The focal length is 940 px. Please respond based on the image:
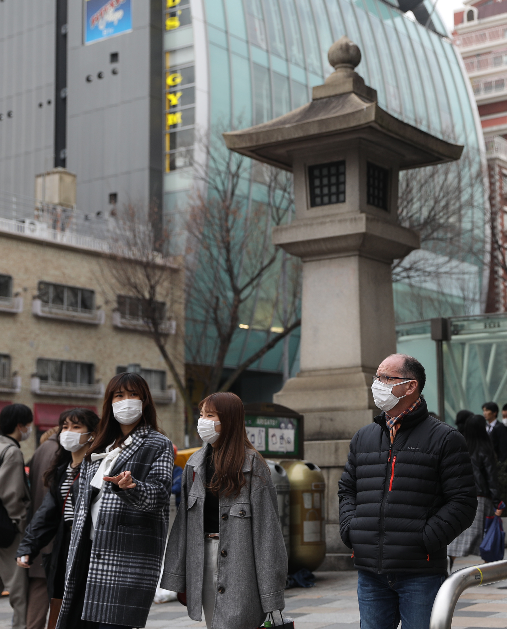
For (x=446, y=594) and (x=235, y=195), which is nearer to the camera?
(x=446, y=594)

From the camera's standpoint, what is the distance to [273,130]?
12266 mm

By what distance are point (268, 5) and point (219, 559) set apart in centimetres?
4202

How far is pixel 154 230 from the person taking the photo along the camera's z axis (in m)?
33.8

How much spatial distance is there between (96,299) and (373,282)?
91.1 ft

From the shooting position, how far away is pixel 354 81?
12.5 meters

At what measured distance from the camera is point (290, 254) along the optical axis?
524 inches

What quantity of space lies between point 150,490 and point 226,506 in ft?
1.35

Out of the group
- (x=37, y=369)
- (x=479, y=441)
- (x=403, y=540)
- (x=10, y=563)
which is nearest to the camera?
(x=403, y=540)

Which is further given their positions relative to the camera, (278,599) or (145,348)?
(145,348)

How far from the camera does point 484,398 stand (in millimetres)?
17516

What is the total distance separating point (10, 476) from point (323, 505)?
434 centimetres

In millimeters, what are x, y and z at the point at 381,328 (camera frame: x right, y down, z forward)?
(1696, 187, 12352)

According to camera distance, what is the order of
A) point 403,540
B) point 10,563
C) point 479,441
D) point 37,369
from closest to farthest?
point 403,540, point 10,563, point 479,441, point 37,369

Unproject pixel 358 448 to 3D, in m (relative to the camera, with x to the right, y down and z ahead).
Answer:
(0.51, 0.65, 4.52)

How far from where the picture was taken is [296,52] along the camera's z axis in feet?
146

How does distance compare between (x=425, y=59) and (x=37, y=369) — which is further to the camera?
(x=425, y=59)

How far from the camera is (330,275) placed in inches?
482

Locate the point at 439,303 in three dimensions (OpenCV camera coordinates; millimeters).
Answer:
(8358, -499, 41938)

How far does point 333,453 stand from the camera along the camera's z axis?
11.5m

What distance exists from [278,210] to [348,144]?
16817mm

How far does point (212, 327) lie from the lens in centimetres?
3831

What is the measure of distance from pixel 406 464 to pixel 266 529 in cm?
86
